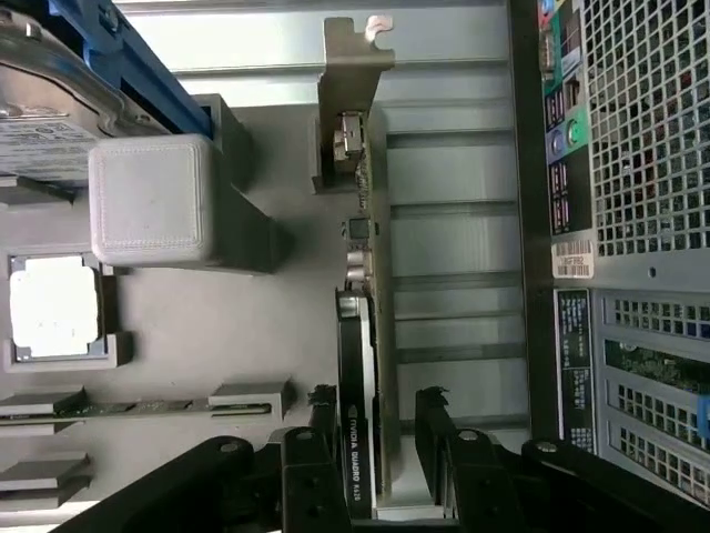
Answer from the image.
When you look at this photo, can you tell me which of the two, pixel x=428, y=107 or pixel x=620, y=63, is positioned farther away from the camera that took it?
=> Pixel x=428, y=107.
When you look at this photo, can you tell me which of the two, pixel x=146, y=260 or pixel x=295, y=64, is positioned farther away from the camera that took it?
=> Pixel x=295, y=64.
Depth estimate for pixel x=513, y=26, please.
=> 22.5 cm.
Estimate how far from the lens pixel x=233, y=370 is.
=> 23.5 cm.
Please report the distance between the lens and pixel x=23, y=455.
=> 23.1 cm.
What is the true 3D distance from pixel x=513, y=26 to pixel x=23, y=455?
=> 34.5 cm.
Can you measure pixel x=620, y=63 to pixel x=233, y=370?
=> 22.4 cm.
